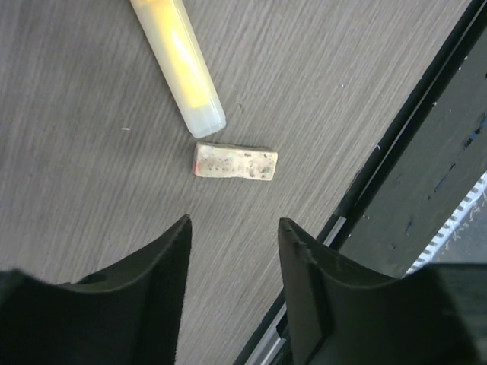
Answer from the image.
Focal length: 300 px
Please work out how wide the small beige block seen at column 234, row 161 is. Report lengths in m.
Approx. 0.020m

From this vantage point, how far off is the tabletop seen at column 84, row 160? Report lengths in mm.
Approx. 175mm

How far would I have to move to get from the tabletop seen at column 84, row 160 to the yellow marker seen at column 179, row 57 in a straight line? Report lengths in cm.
Approx. 8.2cm

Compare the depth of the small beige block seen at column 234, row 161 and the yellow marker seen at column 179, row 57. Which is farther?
The small beige block

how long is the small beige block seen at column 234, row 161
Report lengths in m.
Approx. 0.055m

